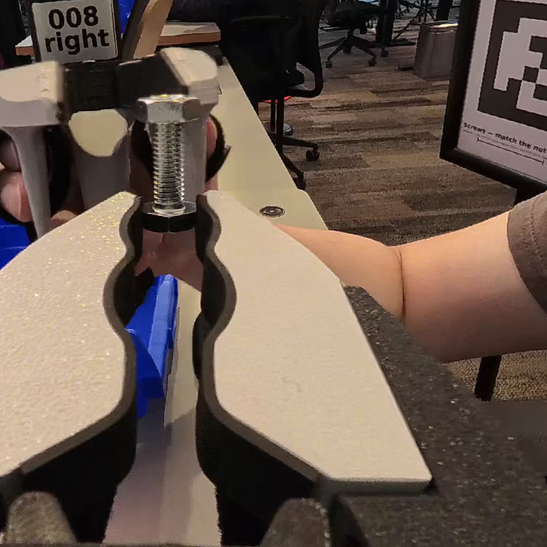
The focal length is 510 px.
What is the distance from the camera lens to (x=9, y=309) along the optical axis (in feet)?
0.267

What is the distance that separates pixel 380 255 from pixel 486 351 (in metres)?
0.101

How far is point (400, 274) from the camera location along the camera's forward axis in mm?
439

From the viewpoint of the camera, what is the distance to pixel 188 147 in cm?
16.1

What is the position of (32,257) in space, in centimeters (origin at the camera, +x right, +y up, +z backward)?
(-4.7, 0.4, -9.3)

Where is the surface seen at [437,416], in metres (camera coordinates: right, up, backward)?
(0.021, -0.019, -0.080)

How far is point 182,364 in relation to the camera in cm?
47.6

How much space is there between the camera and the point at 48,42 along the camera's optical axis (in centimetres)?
22.9

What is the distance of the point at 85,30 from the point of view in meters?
0.233

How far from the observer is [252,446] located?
7.1cm

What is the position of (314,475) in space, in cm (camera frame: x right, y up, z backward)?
(0.4, -2.4, -6.9)

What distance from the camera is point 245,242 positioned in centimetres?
10.8

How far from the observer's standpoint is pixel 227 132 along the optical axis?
112.6 cm
